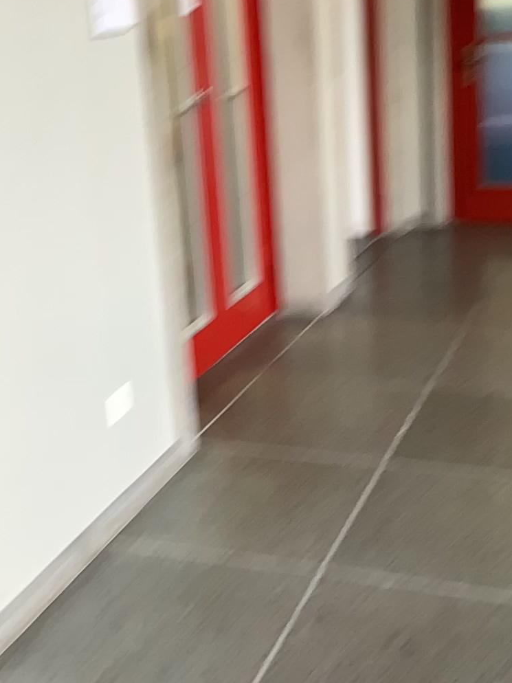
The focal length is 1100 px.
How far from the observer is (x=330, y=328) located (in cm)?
496

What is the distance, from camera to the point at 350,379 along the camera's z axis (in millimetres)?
4344

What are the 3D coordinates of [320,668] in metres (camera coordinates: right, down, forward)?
(0.15, 0.75, 2.57)

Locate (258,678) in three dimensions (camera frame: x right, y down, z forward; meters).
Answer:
(0.01, 0.76, 2.55)

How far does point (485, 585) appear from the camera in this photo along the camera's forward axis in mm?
2857

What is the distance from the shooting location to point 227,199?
4681mm

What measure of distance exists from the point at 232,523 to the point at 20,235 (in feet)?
3.57

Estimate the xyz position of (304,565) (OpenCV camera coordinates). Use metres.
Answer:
(0.13, 0.61, 3.02)

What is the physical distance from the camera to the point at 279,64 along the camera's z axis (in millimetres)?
4887

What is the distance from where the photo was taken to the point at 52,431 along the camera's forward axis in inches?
117

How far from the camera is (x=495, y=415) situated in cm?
390

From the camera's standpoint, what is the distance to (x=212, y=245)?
14.9 feet

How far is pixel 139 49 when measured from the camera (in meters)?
3.34
